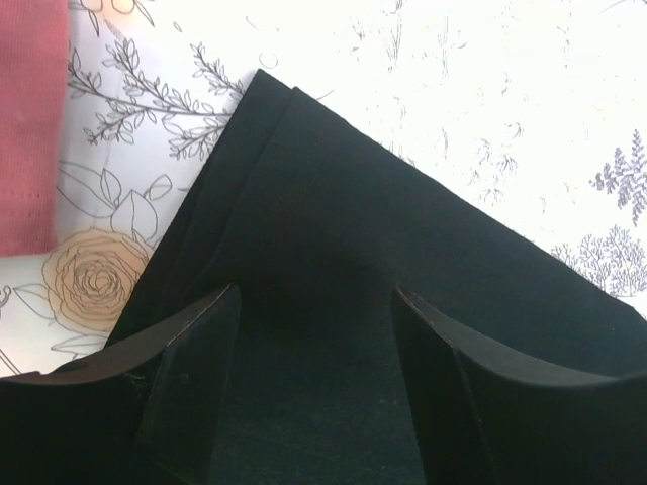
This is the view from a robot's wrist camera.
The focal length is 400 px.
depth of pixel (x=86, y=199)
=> Roughly 13.3 centimeters
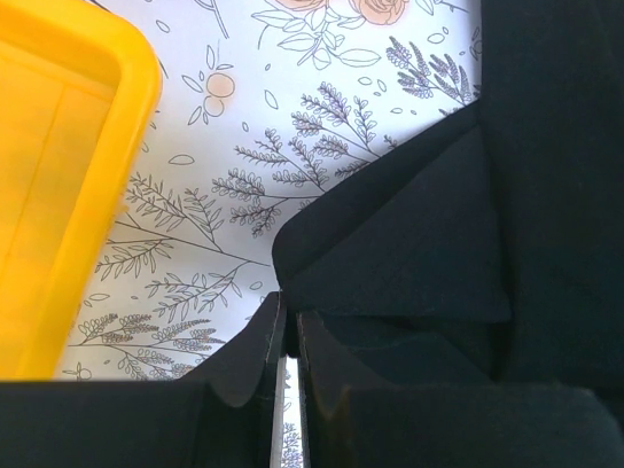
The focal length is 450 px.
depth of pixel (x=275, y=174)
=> Roughly 21.9 centimeters
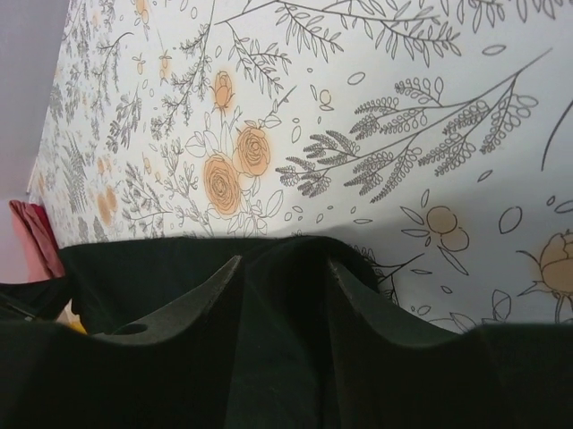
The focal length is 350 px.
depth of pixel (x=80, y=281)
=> Roughly 57.3 centimeters
